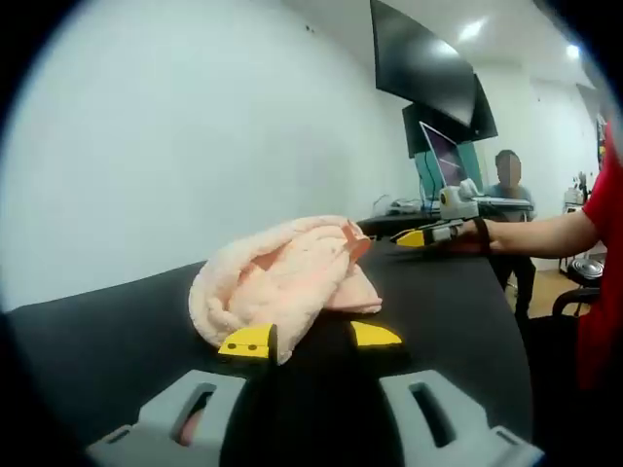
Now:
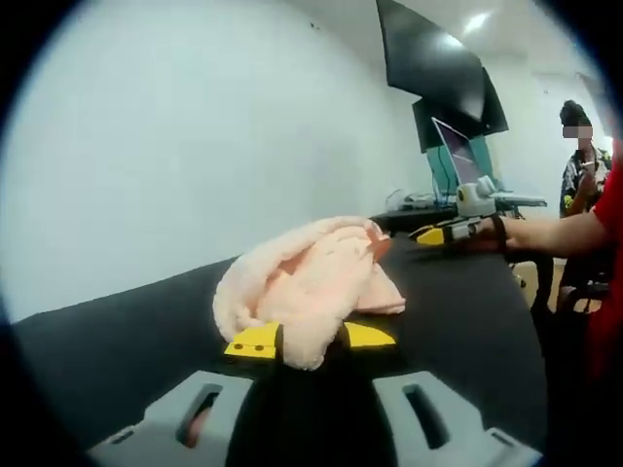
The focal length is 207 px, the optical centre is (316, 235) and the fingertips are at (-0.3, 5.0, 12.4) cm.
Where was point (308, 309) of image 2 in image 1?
[280, 303]
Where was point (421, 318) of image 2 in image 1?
[400, 318]
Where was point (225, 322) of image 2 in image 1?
[200, 315]
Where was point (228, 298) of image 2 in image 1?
[203, 290]
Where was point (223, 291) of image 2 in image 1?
[199, 284]
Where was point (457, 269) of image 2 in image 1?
[439, 272]
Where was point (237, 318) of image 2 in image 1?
[209, 310]
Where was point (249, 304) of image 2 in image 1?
[222, 296]
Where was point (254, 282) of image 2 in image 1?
[228, 275]
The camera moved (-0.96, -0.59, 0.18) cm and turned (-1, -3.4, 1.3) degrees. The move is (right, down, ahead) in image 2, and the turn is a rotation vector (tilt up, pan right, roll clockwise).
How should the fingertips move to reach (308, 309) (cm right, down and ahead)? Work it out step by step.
In image 1: (280, 303)
Lens distortion: too large to triangulate
Depth ≈ 13.6 cm
Right of the camera ≈ -0.6 cm
Down from the camera ≈ 5.1 cm
Offset = (right, down, depth) - fingertips = (-0.6, 5.1, 13.6) - (-0.3, 5.0, 12.4) = (-0.3, 0.1, 1.2) cm
If I closed now, would that point be between the fingertips? maybe
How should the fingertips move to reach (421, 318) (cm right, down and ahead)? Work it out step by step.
In image 1: (400, 318)
Lens distortion: too large to triangulate
Depth ≈ 16.4 cm
Right of the camera ≈ 9.9 cm
Down from the camera ≈ 7.8 cm
Offset = (right, down, depth) - fingertips = (9.9, 7.8, 16.4) - (-0.3, 5.0, 12.4) = (10.2, 2.8, 4.0) cm
If I closed now, would that point be between the fingertips? no
